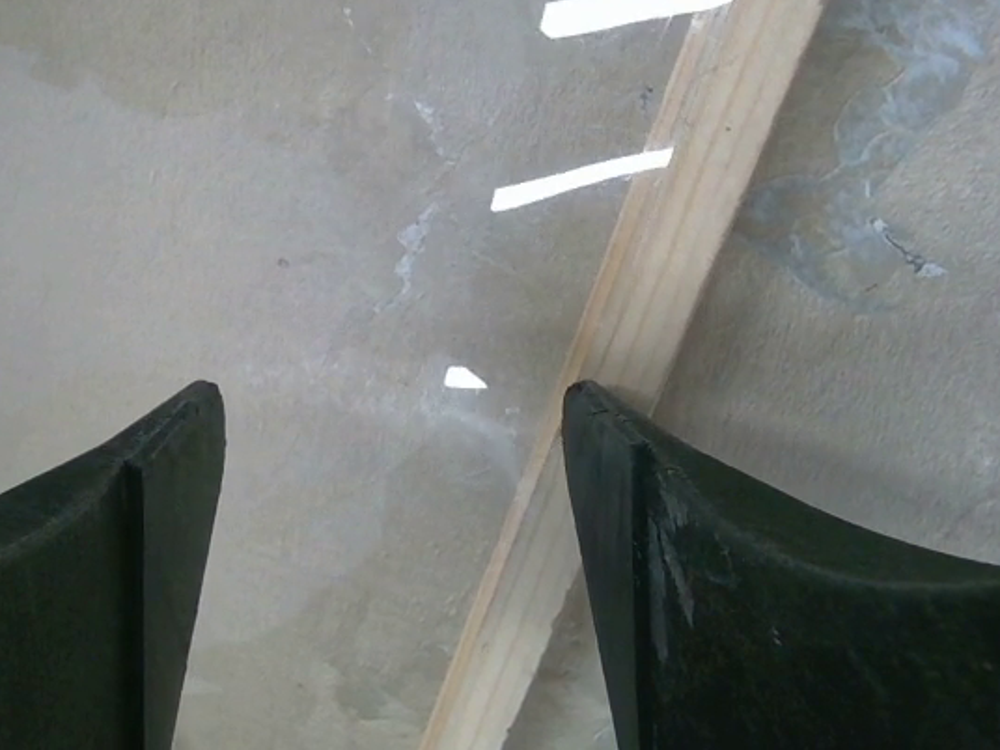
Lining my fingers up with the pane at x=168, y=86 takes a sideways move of 57 mm to the left.
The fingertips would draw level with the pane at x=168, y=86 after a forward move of 90 mm.
